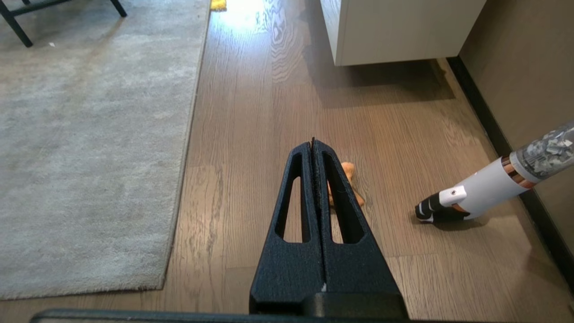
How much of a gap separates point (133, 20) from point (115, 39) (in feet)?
0.44

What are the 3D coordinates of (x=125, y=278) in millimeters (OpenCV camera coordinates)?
(-372, 276, 668)

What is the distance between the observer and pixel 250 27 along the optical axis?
1.20 metres

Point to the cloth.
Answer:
(348, 173)

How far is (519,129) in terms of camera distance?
28.84 inches

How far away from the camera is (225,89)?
100.8 cm

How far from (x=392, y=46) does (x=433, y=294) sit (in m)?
0.67

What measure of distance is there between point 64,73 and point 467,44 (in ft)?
4.71

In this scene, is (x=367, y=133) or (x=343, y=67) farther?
(x=343, y=67)

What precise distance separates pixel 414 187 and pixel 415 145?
145 mm

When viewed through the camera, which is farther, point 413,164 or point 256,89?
point 256,89

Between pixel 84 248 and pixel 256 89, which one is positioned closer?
pixel 84 248

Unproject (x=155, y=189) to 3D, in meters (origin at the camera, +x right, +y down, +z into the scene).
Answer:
(-0.359, 0.082, 0.800)

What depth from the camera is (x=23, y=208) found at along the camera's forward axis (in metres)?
0.79

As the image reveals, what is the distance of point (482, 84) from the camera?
85.7 cm

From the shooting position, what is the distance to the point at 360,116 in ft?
3.00

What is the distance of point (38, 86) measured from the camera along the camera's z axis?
1059mm

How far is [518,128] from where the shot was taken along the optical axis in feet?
2.41
